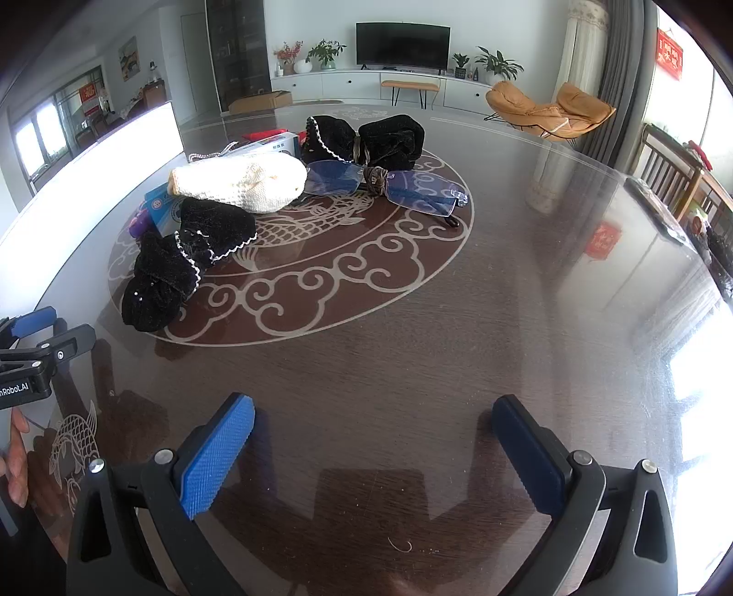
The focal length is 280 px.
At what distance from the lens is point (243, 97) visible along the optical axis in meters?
2.153

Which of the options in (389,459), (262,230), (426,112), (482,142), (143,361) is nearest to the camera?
(389,459)

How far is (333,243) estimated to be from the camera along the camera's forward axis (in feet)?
0.545

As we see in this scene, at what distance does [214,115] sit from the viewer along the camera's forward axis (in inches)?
98.94

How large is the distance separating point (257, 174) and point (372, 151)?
94mm

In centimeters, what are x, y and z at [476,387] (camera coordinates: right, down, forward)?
(4.5, 3.1, 11.3)

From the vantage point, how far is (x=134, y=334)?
0.128 metres

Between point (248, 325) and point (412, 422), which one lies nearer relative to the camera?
point (412, 422)

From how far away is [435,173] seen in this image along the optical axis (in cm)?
22.8

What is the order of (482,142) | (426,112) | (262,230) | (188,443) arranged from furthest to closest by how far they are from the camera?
(426,112), (482,142), (262,230), (188,443)

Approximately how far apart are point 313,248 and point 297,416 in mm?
100

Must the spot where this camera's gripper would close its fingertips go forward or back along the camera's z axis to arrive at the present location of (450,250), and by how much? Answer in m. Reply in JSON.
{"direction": "forward", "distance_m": 0.033}

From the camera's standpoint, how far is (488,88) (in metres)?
1.733

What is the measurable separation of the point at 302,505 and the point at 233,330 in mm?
89

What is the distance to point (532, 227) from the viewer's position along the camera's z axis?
182mm

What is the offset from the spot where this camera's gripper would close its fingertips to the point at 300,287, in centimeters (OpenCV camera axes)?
(-3.9, -5.1, 1.7)

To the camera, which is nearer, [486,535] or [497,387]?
[486,535]

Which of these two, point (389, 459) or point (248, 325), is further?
point (248, 325)

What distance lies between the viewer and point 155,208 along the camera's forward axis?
15.5 centimetres

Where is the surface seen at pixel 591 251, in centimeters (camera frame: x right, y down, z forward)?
(17.7, -5.0, 17.1)

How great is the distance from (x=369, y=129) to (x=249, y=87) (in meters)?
3.373

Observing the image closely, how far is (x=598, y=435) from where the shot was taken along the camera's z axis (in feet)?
0.305

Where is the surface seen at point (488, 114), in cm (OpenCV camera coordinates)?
(107.0, -182.3, 192.1)

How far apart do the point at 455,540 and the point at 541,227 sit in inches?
8.39

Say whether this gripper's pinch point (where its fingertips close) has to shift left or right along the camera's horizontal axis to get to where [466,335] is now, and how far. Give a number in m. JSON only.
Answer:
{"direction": "right", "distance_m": 0.044}

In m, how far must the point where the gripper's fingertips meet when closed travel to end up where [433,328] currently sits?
0.041

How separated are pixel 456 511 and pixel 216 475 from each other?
8.5cm
